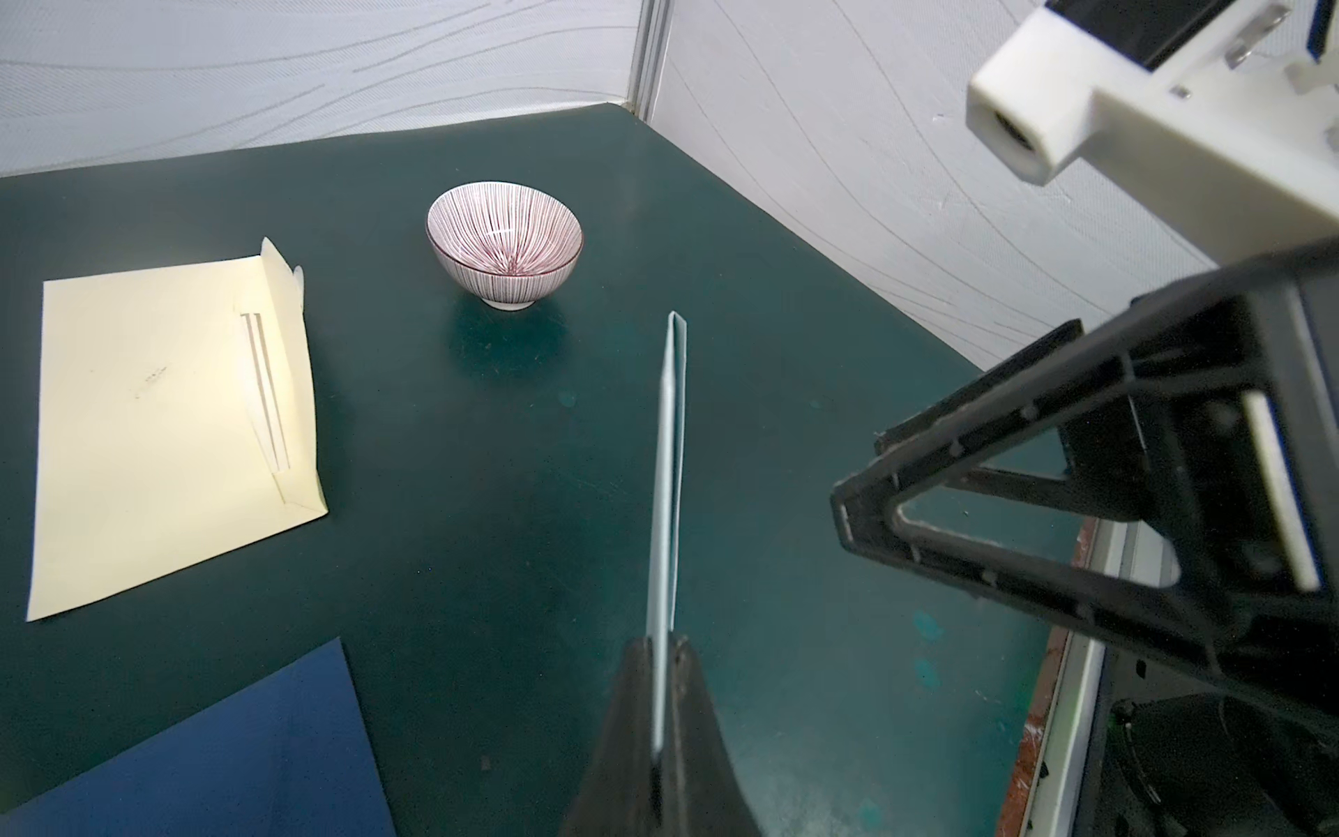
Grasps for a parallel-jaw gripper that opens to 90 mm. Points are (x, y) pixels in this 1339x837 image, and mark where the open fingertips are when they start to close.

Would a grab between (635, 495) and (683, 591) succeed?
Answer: No

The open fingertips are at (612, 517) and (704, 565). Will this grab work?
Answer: Yes

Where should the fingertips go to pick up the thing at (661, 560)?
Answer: [[633, 559], [683, 565]]

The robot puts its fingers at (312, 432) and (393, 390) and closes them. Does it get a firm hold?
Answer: No

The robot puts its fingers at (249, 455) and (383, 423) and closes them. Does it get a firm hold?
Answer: No

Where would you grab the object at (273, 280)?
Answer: [[265, 339], [336, 326]]

